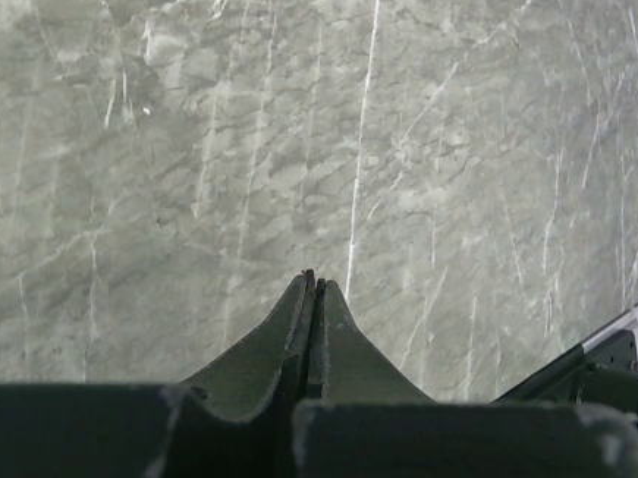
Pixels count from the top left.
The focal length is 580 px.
The spot at (612, 74) vs the spot at (277, 71): is the first one nearer the camera? Write 1 for yes and 0 for no.
Answer: 0
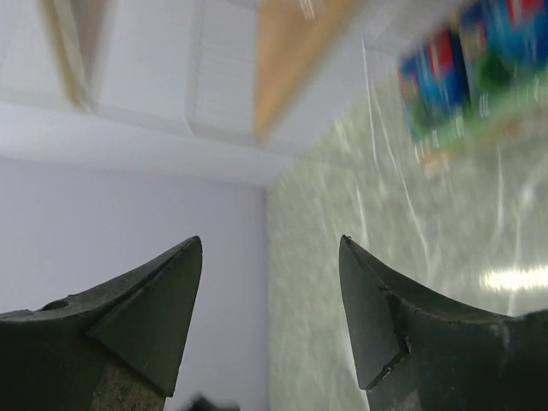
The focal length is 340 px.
The spot at (359, 25) vs the spot at (531, 265): is the first one nearer the camera? Write 1 for yes and 0 for no.
Answer: 0
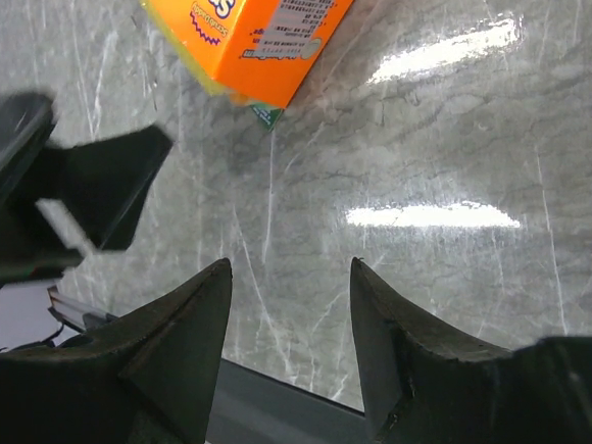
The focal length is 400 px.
The spot at (318, 412) vs the spot at (499, 54): is the first one nearer the camera? Write 1 for yes and 0 for no.
Answer: 0
